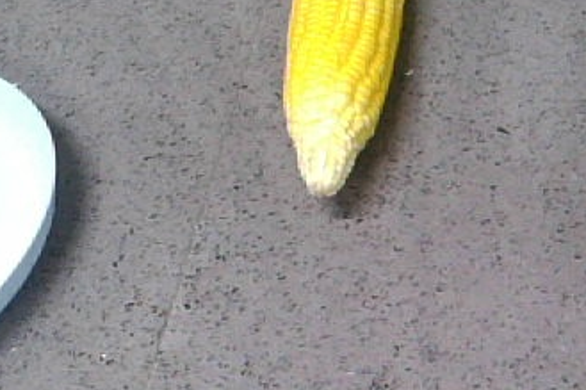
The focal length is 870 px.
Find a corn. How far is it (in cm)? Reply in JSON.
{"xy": [344, 24], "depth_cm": 36.7}
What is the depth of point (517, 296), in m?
0.329
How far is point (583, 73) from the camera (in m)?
0.401
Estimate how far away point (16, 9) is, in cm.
45.5
